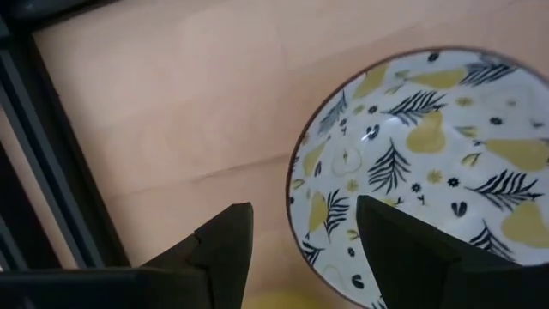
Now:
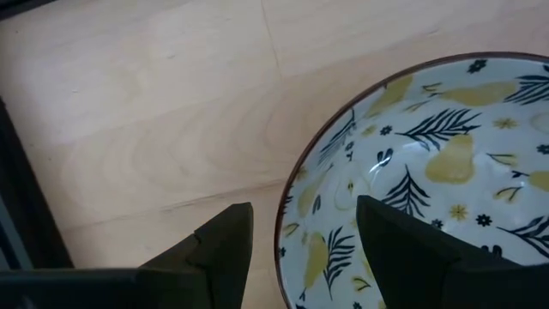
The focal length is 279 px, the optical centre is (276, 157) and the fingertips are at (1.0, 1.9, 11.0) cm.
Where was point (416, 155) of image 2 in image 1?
[398, 129]
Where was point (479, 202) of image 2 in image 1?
[450, 168]
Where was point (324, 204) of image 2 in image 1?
[323, 169]
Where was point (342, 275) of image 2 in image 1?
[339, 227]
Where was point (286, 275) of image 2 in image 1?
[295, 218]
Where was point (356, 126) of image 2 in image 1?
[347, 105]
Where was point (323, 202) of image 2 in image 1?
[323, 168]
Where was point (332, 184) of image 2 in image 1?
[330, 153]
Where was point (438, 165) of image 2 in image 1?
[416, 138]
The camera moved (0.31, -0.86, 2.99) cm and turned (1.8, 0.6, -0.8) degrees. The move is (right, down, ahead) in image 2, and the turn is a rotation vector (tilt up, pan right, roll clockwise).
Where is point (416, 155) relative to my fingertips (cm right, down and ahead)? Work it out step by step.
Match in image 1: (398, 129)
Lens distortion: small
Without the rotation = (398, 129) rotated by (-1.8, -0.6, 0.8) degrees = (395, 140)
Shift in x = 395 − 416 = -21 px
Pixels from centre = 395 − 276 = 119 px
Depth = (focal length × move right − pixels from centre × move ahead) ÷ shift = (279 × 0.31 − 119 × 2.99) ÷ (-21) = (86.49 − 355.81) ÷ (-21) = -269.32 ÷ (-21) = 12.8 cm
Right of the camera = (x − centre x) × depth ÷ focal length = (416 − 276) × 12.8 ÷ 279 = 6.4 cm
Down from the camera = (y − centre y) × depth ÷ focal length = (155 − 157) × 12.8 ÷ 279 = -0.1 cm
Offset = (right, down, depth) − fingertips = (6.4, -0.1, 12.8) − (1.0, 1.9, 11.0) = (5.4, -2.0, 1.8) cm
Between the fingers? no
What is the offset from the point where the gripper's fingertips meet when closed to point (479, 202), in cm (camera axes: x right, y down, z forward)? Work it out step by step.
Match in image 1: (450, 168)
Lens distortion: small
Without the rotation = (450, 168) rotated by (-1.8, -0.6, 0.8) degrees = (446, 179)
Shift in x = 446 − 479 = -33 px
Pixels from centre = 446 − 276 = 170 px
Depth = (focal length × move right − pixels from centre × move ahead) ÷ shift = (279 × 0.31 − 170 × 2.99) ÷ (-33) = (86.49 − 508.3) ÷ (-33) = -421.81 ÷ (-33) = 12.8 cm
Right of the camera ≈ 9.5 cm
Down from the camera ≈ 2.1 cm
Offset = (right, down, depth) − fingertips = (9.5, 2.1, 12.8) − (1.0, 1.9, 11.0) = (8.5, 0.2, 1.8) cm
Between the fingers? no
